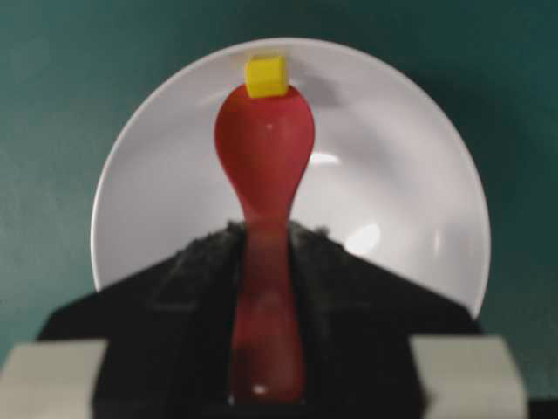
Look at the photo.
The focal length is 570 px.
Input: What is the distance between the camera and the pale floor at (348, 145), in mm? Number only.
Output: Can't see any pale floor.
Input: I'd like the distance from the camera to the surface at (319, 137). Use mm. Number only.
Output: 270
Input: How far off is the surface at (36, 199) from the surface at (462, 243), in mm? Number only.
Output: 232
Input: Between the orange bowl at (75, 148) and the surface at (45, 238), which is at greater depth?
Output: Not visible.
